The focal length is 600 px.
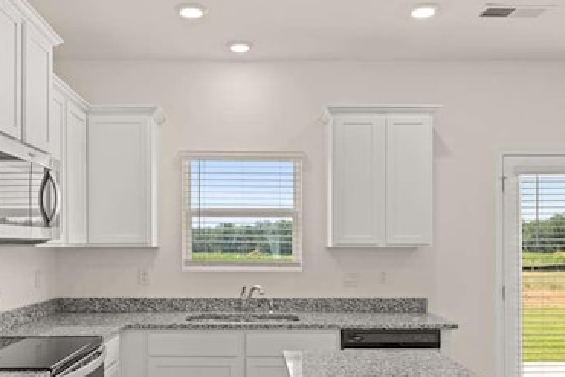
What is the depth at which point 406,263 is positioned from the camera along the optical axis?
14.8 ft

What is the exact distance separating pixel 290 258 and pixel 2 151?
99.3 inches

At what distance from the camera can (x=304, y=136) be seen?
14.9 ft

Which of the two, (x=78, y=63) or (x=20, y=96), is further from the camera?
(x=78, y=63)

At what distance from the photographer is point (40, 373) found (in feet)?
7.22

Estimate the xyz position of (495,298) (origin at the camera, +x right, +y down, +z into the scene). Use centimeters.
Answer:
(159, 83, 455)

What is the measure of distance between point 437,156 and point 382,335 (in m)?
1.53

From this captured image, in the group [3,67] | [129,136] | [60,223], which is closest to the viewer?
[3,67]

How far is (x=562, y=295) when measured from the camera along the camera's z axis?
460 centimetres

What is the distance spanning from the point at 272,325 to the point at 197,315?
74 cm

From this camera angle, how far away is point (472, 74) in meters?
4.70

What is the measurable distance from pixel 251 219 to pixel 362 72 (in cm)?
139

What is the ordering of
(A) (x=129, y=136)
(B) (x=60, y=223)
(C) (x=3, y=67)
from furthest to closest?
1. (A) (x=129, y=136)
2. (B) (x=60, y=223)
3. (C) (x=3, y=67)

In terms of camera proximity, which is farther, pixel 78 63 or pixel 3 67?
pixel 78 63

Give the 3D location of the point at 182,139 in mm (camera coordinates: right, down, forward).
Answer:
(-753, -364, 4489)

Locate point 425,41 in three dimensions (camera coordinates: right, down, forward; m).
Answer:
(0.97, -0.99, 4.22)

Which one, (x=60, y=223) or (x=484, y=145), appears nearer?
(x=60, y=223)

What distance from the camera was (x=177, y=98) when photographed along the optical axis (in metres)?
4.51

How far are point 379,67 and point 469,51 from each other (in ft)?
2.10

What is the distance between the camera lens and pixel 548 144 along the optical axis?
15.3 ft

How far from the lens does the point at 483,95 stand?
4691 mm

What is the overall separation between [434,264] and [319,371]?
242cm

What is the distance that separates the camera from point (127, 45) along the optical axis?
13.7 feet
